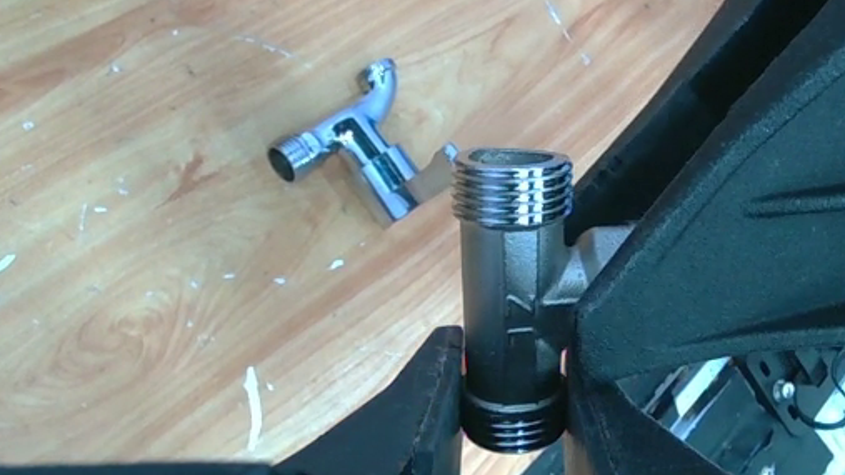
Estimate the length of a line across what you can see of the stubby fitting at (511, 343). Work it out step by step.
Physical size ≈ 5.1 cm
Endpoints: (511, 150), (511, 452)
Apparent size = 452 − 150 = 302 px
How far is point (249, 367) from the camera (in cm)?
30.2
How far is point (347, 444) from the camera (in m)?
0.09
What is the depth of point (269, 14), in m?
0.33
